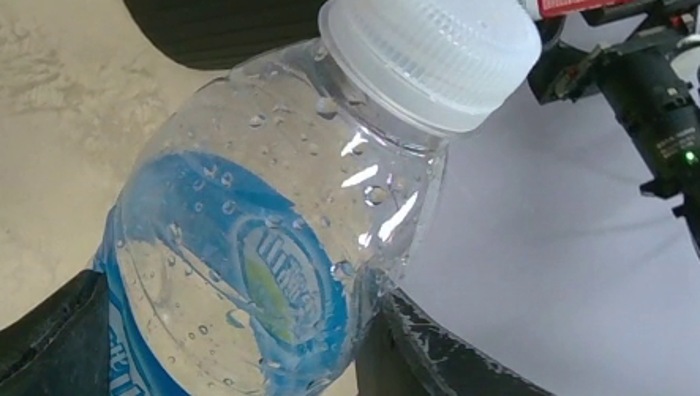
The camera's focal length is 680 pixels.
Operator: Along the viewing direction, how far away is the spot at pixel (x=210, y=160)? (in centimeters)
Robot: 10.8 centimeters or so.
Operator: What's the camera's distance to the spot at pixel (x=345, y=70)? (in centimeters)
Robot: Its depth is about 10.5 centimeters.
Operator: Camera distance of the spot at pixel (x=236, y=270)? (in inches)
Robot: Estimated at 4.2 inches.
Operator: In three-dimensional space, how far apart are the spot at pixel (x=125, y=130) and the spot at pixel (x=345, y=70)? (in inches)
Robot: Best guess: 16.2 inches.
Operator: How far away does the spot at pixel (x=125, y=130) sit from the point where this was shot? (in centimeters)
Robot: About 48.2 centimeters.
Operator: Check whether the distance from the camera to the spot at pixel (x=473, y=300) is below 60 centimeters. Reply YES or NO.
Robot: NO
